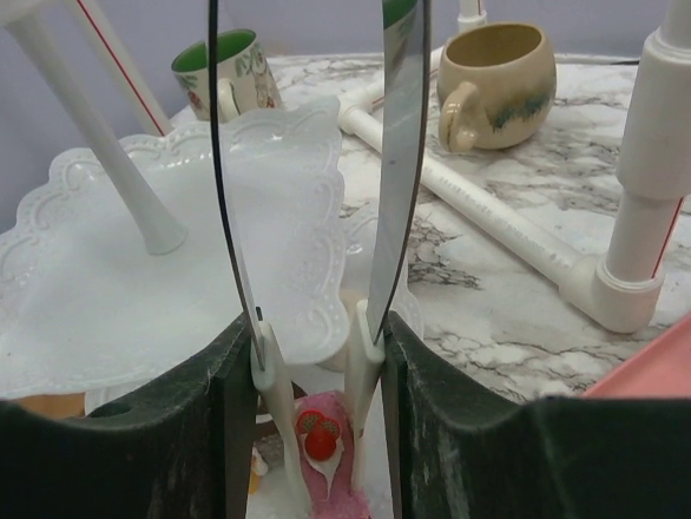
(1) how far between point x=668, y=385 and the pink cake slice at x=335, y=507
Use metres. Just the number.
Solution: 0.190
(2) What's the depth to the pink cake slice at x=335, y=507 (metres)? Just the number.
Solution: 0.197
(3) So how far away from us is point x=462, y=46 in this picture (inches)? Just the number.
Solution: 16.6
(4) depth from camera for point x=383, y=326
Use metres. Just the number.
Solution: 0.128
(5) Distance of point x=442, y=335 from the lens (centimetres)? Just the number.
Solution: 31.1
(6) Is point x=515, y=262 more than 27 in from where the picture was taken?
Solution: No
